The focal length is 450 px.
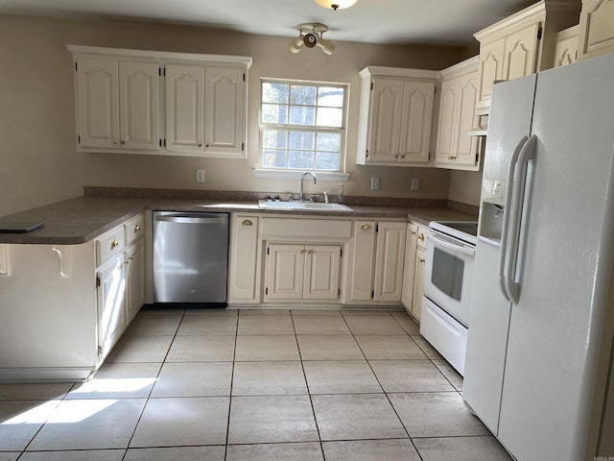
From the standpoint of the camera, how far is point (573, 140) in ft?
5.37

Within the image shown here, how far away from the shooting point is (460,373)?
2.78m

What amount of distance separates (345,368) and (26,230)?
1.97m

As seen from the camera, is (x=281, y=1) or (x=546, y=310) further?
(x=281, y=1)

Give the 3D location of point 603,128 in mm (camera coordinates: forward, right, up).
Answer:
(1495, 985, 339)

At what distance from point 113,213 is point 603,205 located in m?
2.76

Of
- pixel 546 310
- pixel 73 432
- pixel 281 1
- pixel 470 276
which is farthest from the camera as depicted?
pixel 281 1

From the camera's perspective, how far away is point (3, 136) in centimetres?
392

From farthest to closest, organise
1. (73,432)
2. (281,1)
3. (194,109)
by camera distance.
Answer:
(194,109) → (281,1) → (73,432)

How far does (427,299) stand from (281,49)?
2555 mm

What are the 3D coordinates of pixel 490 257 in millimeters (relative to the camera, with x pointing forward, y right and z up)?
(2211, 901, -134)

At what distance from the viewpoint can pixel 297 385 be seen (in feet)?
8.59

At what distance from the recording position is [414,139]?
4.06 metres

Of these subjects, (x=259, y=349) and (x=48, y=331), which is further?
(x=259, y=349)

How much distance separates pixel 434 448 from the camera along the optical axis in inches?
82.5

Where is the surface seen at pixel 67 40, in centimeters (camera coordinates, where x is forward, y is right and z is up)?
(387, -205, 162)

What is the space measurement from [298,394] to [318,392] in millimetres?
118

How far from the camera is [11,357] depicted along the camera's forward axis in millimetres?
2443

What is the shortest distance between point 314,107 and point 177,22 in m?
1.39

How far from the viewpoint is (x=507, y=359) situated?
202 cm

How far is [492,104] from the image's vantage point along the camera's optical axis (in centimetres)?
222

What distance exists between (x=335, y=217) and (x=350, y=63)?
1520mm

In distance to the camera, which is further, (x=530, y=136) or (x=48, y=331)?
(x=48, y=331)
